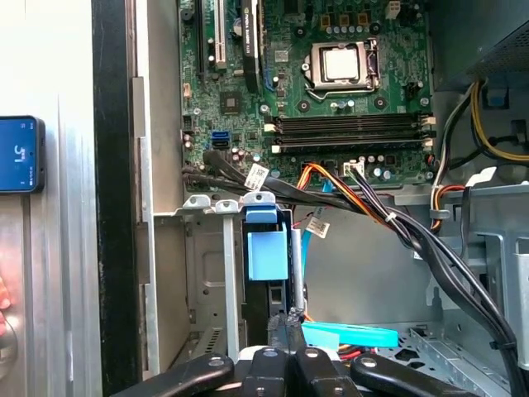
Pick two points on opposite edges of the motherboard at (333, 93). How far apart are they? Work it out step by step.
True span ≈ 24.4 cm
Opposite edges: (182, 93), (430, 93)
Apparent span = 430 - 182 = 248 px
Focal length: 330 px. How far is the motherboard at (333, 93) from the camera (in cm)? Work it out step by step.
Depth = focal length * true span / apparent span = 330 * 24.4 / 248 = 32.5 cm
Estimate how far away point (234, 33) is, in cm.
31.8
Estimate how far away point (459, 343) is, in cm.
29.2
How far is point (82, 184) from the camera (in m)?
0.338
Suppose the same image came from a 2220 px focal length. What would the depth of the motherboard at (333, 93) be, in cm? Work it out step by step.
Depth = focal length * true span / apparent span = 2220 * 24.4 / 248 = 218.4 cm
